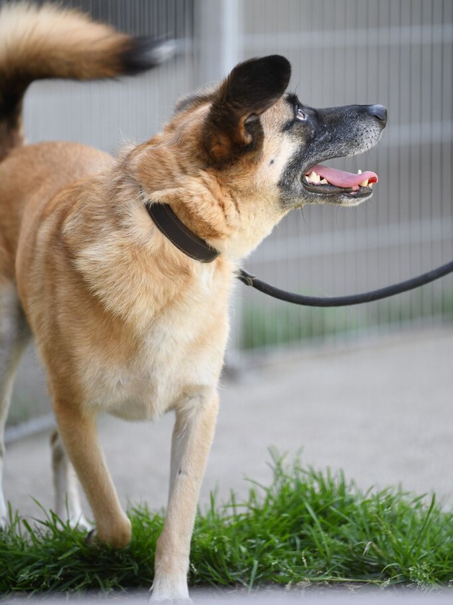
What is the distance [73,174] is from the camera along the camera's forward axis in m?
3.37

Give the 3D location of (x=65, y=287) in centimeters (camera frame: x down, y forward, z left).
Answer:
(-5, 274, 53)

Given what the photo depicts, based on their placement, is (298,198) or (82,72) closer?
(298,198)

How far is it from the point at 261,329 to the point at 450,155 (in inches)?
102

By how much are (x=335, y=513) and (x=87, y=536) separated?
36.9 inches

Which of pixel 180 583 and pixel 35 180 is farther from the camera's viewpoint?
pixel 35 180

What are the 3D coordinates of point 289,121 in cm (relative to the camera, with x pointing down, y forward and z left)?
(-59, 272, -21)

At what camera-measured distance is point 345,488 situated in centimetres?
330

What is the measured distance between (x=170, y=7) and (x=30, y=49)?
2.01m

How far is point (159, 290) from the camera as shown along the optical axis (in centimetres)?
260

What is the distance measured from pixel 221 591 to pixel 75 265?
121cm

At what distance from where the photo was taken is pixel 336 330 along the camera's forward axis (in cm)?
616

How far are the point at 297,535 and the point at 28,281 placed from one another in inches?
54.0

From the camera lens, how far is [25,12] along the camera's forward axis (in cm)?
370

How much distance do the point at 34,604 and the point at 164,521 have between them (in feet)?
1.62

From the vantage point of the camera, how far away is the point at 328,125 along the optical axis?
2.79 m

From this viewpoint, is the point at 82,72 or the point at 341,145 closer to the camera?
the point at 341,145

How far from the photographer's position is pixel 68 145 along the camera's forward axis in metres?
3.59

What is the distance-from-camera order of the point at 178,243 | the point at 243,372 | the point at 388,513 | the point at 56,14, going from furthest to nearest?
1. the point at 243,372
2. the point at 56,14
3. the point at 388,513
4. the point at 178,243

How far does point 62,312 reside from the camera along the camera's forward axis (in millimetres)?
2730

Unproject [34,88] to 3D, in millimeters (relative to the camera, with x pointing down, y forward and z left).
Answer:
(-1450, 5605, 1301)

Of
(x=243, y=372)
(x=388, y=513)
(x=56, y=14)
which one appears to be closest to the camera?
(x=388, y=513)

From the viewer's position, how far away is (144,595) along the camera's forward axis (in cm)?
283
